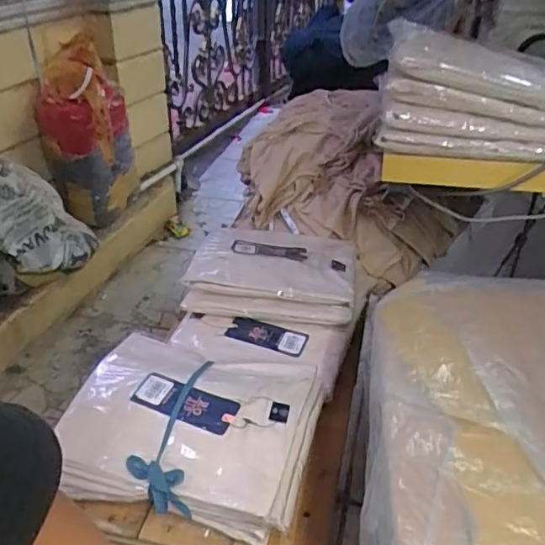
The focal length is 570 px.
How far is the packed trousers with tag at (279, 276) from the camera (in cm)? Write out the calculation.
Opposite edges: (181, 278), (354, 292)
True size ≈ 27.9 cm
Size in pixels = sqrt((354 - 181)^2 + (292 - 278)^2) = 174 px
Depth = focal length * true size / size in pixels = 570 * 27.9 / 174 = 91.4 cm
